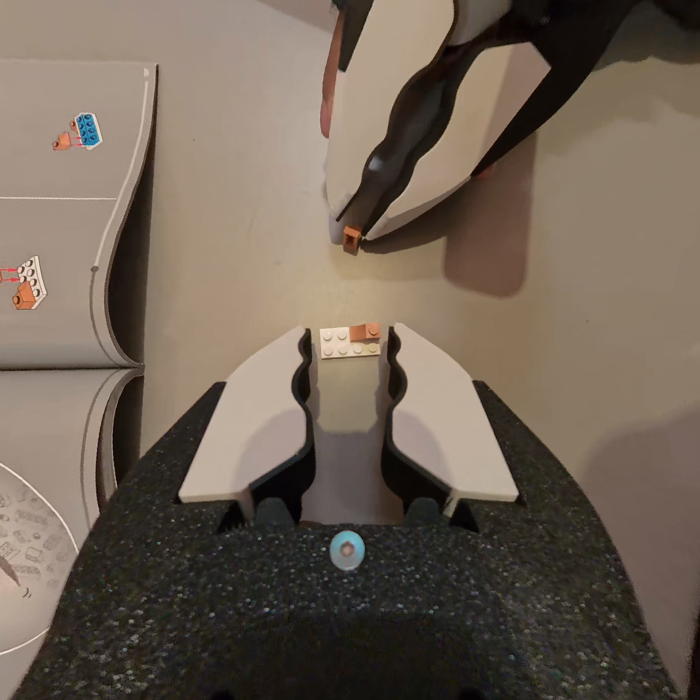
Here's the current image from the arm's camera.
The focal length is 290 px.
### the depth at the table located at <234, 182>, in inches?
Around 6.7 in.

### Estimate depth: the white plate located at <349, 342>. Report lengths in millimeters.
Around 162 mm.

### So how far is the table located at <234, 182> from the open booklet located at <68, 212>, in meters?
Around 0.082 m.

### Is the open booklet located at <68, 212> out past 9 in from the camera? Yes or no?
No.

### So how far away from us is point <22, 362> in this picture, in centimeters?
Around 14.4 cm.

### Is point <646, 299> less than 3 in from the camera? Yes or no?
No.

